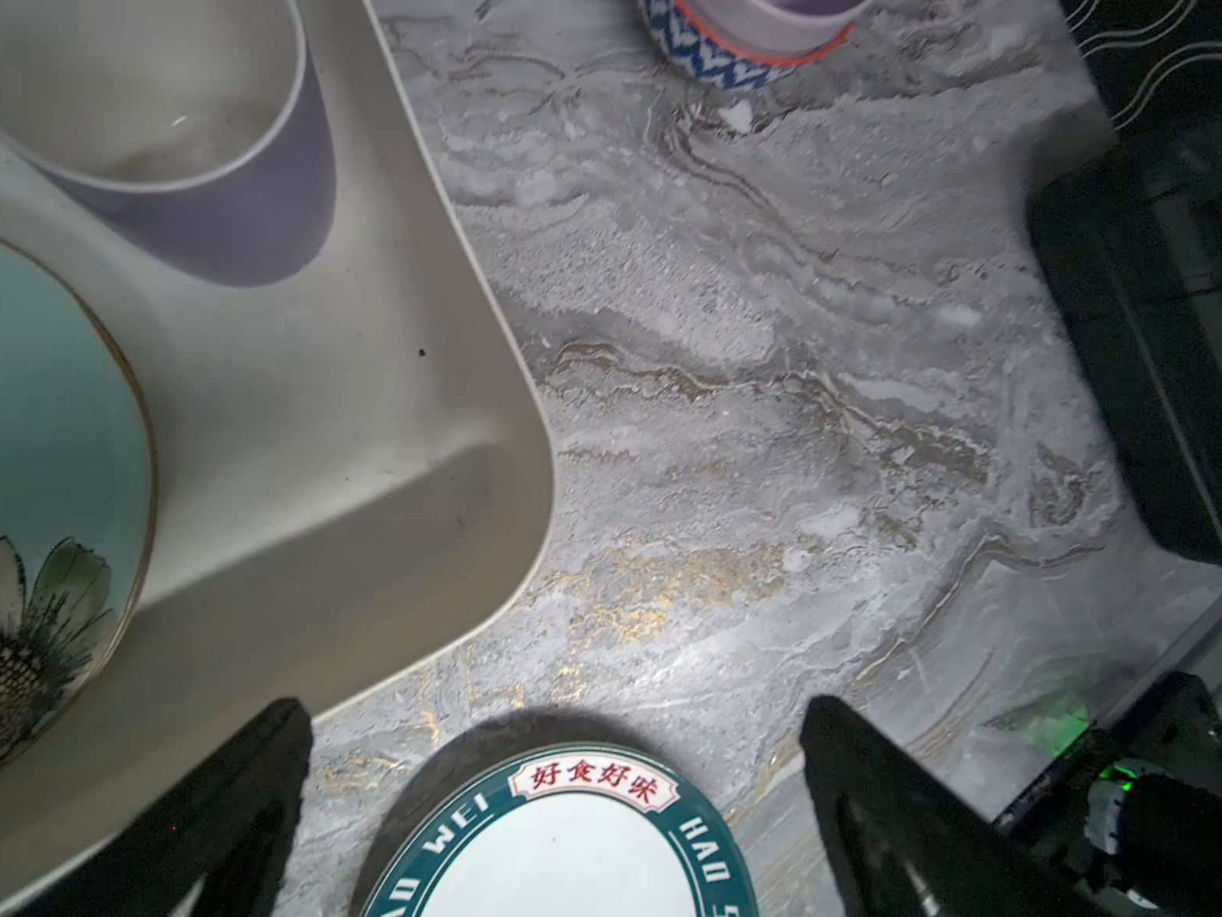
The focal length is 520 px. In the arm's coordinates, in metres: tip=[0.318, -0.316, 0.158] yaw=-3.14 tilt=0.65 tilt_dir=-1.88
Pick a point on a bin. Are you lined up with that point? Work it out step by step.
Bin: pixel (344, 418)
Where the gripper would land if it went straight down: (484, 612)
Offset right in the image ≈ -0.062 m
Offset up in the image ≈ 0.079 m
Image right, in the arm's axes = (cos(yaw), sin(yaw)) = (cos(-3.14), sin(-3.14)) = (-1.000, -0.002)
Image up, in the arm's axes = (-sin(yaw), cos(yaw)) = (0.002, -1.000)
Move = offset right × image right + offset up × image up = -0.062 × (-1.000, -0.002) + 0.079 × (0.002, -1.000) = (0.062, -0.079) m
Goal = tip + move = (0.318, -0.316) + (0.062, -0.079) = (0.380, -0.395) m
Length of the move = √(0.062² + (-0.079)²) = 0.100 m
Lined up (within 0.02 m)? 0.100 ≥ 0.02, so no
